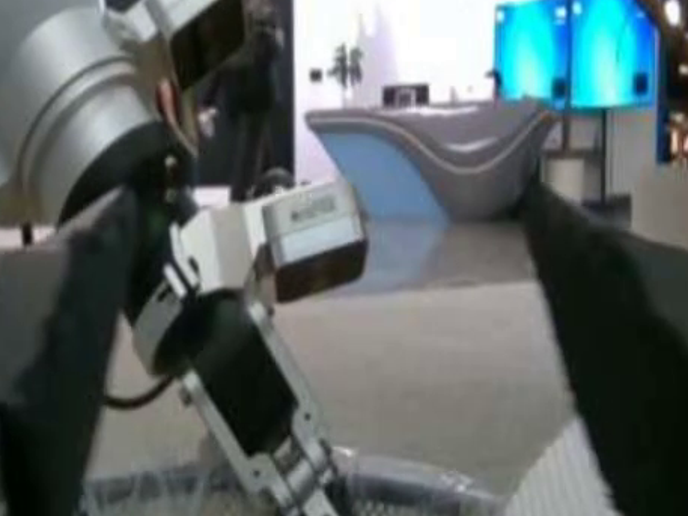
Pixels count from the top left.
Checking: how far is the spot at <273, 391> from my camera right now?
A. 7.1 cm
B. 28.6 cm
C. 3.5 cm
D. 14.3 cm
B. 28.6 cm
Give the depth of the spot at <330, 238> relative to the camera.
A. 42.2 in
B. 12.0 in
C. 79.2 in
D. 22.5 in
B. 12.0 in
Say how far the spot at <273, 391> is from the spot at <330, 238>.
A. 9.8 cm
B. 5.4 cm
B. 5.4 cm
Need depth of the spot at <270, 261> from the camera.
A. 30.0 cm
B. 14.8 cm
A. 30.0 cm
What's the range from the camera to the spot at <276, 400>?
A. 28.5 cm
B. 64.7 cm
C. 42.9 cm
A. 28.5 cm
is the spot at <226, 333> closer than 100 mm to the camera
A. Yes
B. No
B. No
